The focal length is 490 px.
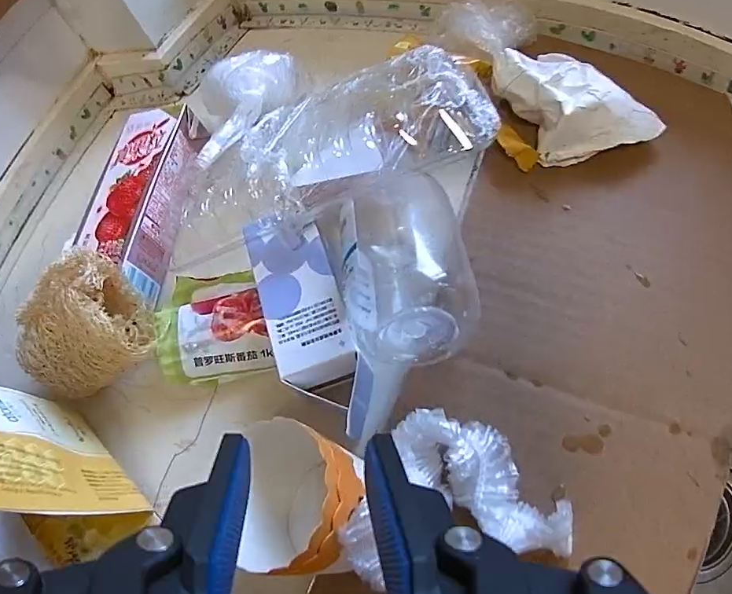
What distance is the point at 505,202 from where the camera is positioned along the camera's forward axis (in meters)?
0.239

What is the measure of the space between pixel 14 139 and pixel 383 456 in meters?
0.393

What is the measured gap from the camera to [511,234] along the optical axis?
0.231 metres

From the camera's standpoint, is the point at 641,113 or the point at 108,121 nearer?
the point at 641,113

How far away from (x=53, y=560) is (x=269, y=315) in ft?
0.646

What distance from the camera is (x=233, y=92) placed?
0.255m

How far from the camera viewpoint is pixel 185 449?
226 mm

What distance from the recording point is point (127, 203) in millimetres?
253

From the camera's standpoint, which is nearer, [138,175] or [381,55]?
[138,175]

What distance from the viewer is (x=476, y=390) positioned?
204 mm

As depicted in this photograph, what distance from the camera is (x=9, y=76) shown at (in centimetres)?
27.9

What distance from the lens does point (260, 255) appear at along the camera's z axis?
0.222 meters

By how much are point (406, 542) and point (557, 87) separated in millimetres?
224

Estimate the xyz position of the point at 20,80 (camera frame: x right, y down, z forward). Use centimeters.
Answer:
(-27.6, -18.6, 29.0)

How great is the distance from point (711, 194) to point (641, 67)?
0.358ft

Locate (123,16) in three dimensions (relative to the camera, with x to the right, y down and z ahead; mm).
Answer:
(-179, -223, 292)

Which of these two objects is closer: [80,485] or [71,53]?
[80,485]

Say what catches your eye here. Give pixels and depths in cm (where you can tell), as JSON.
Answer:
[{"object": "crumpled white plastic cover", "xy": [470, 480], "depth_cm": 17.4}, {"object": "crumpled white paper bag", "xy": [564, 104], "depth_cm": 21.3}, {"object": "loofah", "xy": [76, 323], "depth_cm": 19.8}, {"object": "small white box", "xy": [304, 299], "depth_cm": 20.9}, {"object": "clear plastic bottle", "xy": [406, 269]}, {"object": "strawberry milk carton", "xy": [140, 191], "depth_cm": 25.5}]
